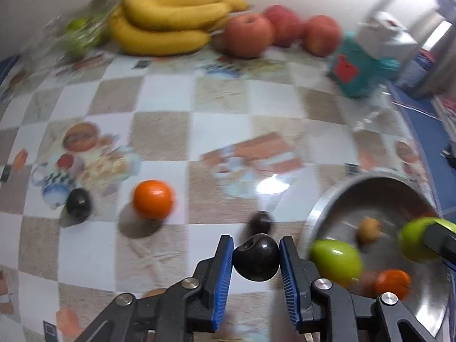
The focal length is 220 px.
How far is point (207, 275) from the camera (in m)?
0.089
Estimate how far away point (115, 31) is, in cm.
22.0
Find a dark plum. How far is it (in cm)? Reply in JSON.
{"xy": [255, 260], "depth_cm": 11.1}
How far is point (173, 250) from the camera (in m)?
0.173
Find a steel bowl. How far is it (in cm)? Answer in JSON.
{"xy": [321, 207], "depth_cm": 18.2}
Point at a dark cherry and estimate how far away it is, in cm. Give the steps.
Location: (261, 222)
Edges: (248, 223), (272, 221)
Size in the image = sqrt((272 - 248)**2 + (223 - 221)**2) = 24 px
Real size ~ 2.0 cm
Distance = focal length * real size / size in the image = 220 * 2.0 / 24 = 18.3 cm
